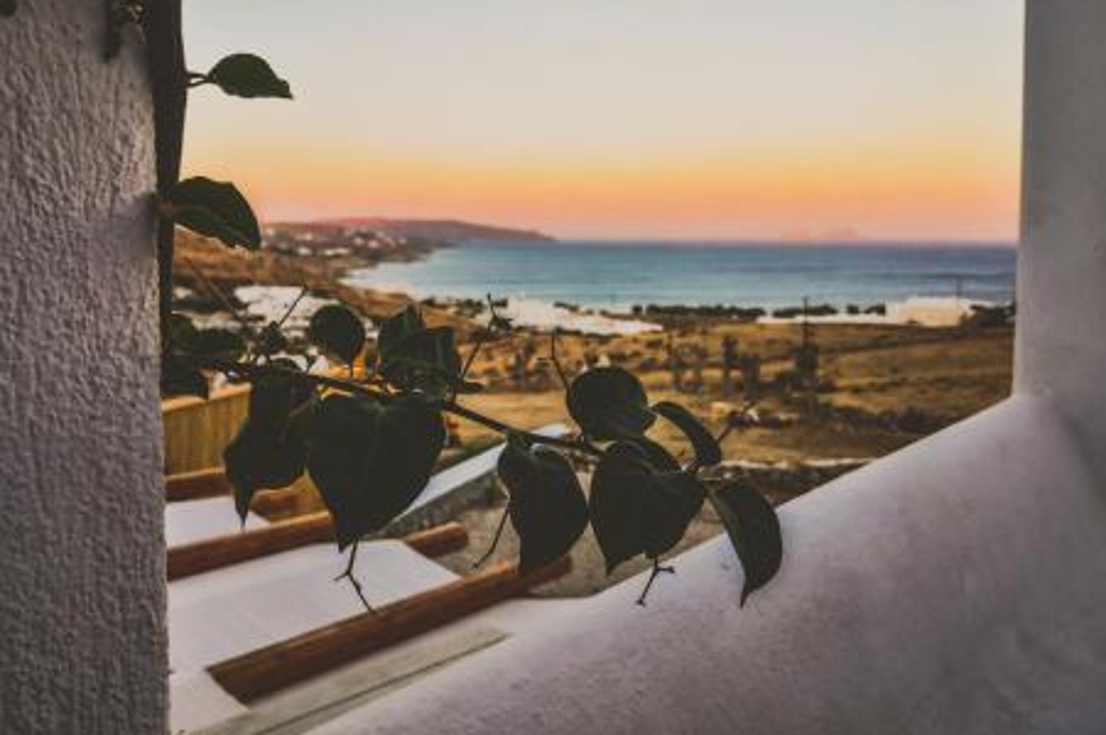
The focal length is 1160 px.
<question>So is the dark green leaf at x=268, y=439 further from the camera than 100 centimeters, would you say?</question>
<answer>Nope</answer>
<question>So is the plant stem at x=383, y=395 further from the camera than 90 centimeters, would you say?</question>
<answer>Nope</answer>
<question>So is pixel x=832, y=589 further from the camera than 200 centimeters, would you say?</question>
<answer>Nope</answer>
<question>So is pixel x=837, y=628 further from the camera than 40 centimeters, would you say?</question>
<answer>Yep</answer>
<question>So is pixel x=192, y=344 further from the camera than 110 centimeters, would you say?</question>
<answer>Nope</answer>
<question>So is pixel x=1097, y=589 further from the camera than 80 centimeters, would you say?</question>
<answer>Yep</answer>
